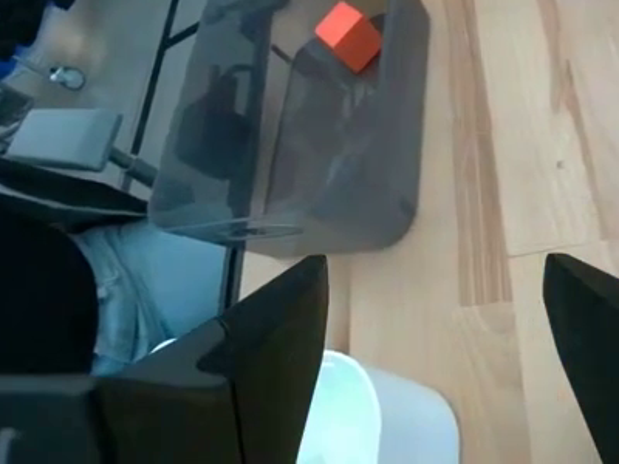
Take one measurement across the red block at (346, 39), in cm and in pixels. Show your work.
True span ~ 3.0 cm
Opposite edges: (334, 52), (367, 19)
Span in pixels = sqrt((367 - 334)**2 + (52 - 19)**2) = 47 px
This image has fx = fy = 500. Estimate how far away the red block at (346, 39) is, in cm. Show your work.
Depth = focal length * true span / span in pixels = 500 * 3.0 / 47 = 31.9 cm
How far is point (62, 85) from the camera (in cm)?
263.5
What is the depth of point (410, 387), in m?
0.21
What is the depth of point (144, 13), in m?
2.59
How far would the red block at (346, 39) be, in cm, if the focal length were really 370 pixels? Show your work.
Depth = focal length * true span / span in pixels = 370 * 3.0 / 47 = 23.6 cm
